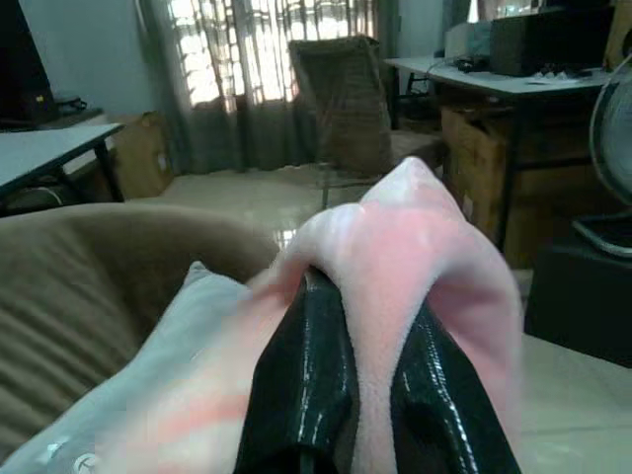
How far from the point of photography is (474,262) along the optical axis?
94mm

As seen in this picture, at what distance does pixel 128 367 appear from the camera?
0.510 m

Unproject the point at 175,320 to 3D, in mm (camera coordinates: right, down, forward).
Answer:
(-203, 115, 574)

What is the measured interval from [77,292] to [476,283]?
61.2 cm

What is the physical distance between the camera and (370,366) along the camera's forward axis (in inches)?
2.46

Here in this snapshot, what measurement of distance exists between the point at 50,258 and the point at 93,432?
0.269 meters

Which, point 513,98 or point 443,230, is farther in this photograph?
point 513,98

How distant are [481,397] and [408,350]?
12mm

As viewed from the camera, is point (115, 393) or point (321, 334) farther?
point (115, 393)

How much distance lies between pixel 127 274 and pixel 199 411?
60.3 cm

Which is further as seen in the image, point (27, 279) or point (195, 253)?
point (195, 253)

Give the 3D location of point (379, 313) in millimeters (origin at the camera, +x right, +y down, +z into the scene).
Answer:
(10, 12, 66)

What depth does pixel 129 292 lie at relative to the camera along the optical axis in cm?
63.2

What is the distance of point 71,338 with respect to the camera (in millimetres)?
541

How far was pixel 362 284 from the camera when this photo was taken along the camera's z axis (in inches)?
2.76

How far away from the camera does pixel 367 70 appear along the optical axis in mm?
1310

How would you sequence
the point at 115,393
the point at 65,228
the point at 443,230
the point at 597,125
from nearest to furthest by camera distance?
the point at 443,230 < the point at 115,393 < the point at 65,228 < the point at 597,125

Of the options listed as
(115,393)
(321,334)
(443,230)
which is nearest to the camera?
(321,334)

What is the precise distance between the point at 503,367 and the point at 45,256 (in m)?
0.630

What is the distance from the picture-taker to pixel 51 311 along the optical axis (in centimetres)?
53.6

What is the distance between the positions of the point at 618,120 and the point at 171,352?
42.81 inches

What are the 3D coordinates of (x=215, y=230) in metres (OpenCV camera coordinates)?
(-0.179, -0.015, 0.709)

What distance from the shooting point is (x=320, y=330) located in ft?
0.211
